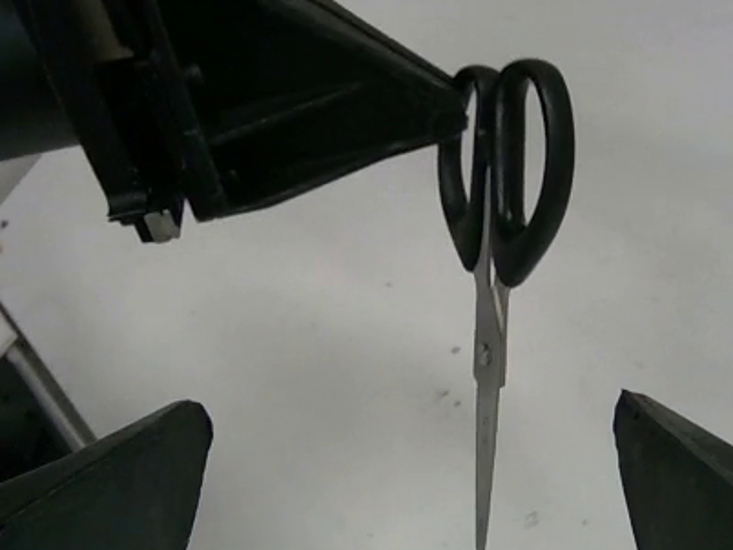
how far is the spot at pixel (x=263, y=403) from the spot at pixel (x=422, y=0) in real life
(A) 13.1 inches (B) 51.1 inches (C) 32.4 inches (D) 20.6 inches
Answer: (A) 13.1 inches
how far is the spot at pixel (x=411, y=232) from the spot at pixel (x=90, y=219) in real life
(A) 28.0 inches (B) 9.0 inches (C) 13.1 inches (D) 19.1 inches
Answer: (C) 13.1 inches
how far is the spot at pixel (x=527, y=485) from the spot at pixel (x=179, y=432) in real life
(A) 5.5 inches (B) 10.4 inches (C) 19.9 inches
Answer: (B) 10.4 inches
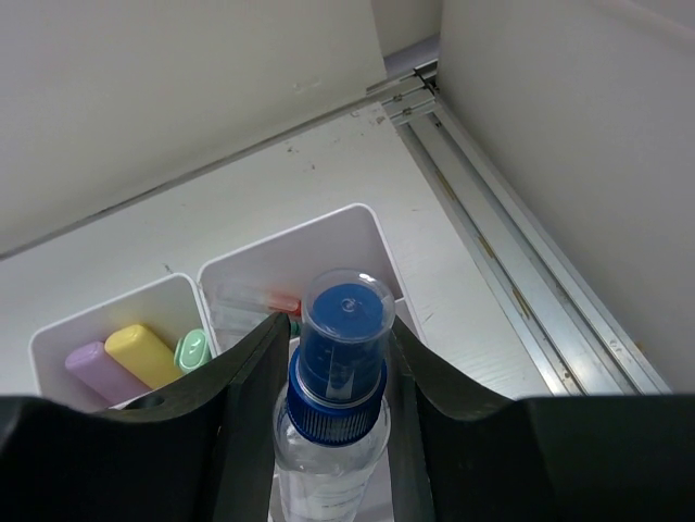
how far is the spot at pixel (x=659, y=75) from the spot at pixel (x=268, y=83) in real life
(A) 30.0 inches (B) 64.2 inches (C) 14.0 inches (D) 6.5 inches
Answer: (C) 14.0 inches
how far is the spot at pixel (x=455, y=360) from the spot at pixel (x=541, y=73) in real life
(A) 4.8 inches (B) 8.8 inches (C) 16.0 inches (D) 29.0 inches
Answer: (B) 8.8 inches
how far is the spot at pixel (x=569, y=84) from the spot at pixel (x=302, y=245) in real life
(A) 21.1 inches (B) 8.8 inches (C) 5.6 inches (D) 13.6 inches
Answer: (B) 8.8 inches
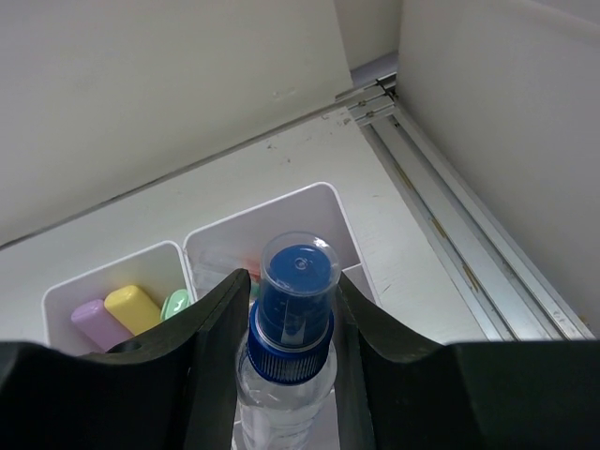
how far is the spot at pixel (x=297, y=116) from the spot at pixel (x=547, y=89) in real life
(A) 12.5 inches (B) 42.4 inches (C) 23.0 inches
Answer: (A) 12.5 inches
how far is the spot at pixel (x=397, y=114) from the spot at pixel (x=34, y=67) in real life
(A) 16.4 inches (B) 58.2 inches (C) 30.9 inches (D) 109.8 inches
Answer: (A) 16.4 inches
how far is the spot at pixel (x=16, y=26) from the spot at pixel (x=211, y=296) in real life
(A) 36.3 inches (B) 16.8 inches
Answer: (B) 16.8 inches
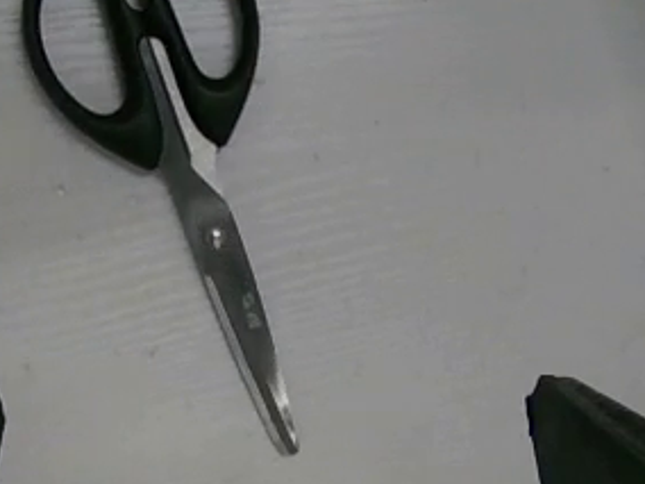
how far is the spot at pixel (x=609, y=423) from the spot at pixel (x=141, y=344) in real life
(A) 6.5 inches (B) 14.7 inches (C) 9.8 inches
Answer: (A) 6.5 inches
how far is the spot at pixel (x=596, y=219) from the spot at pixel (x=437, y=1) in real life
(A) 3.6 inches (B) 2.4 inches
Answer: (A) 3.6 inches
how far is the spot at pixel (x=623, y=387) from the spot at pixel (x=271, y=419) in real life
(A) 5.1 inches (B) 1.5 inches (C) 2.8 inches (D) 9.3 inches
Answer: (A) 5.1 inches
